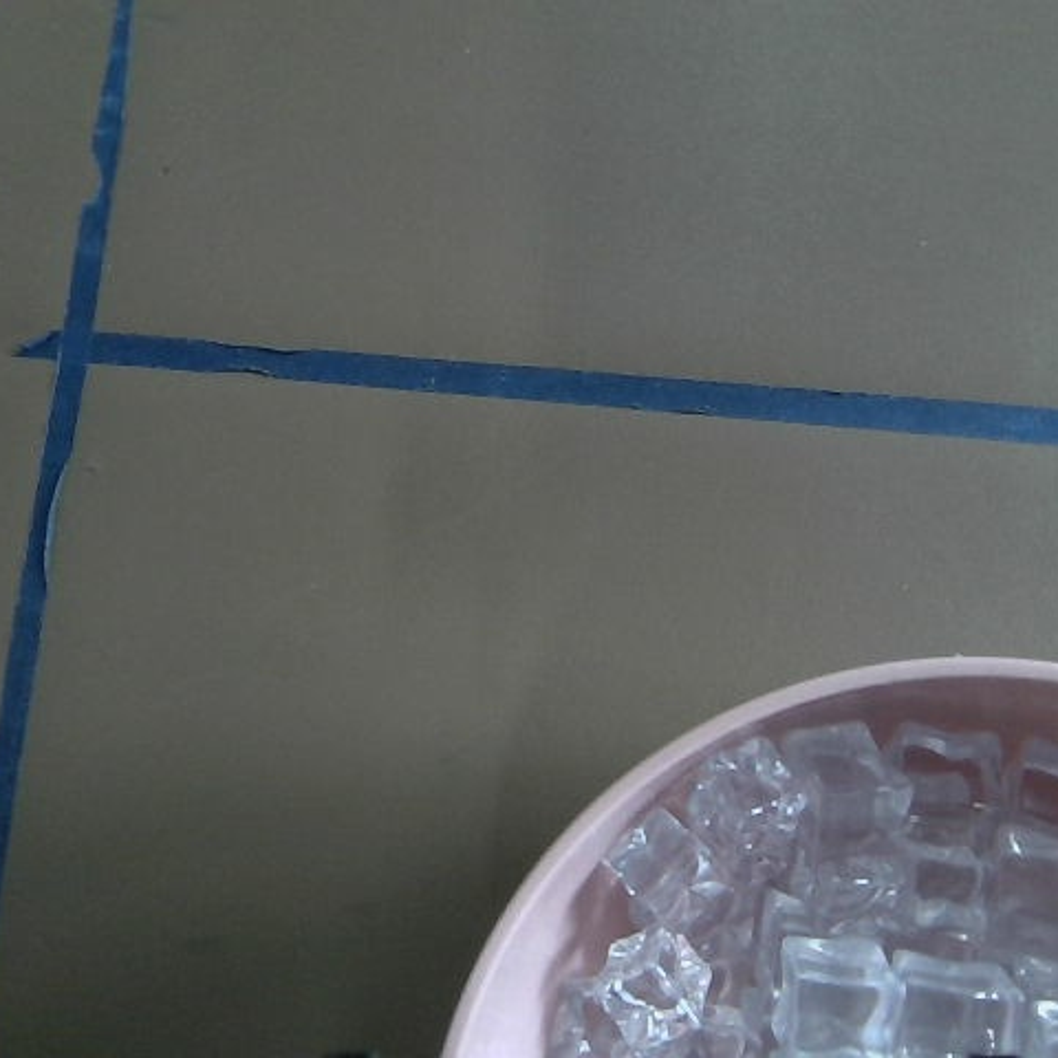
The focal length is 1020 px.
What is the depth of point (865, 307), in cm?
29.0
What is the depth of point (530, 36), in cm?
31.0
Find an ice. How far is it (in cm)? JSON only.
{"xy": [959, 1003], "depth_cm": 21.6}
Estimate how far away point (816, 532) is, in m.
0.285
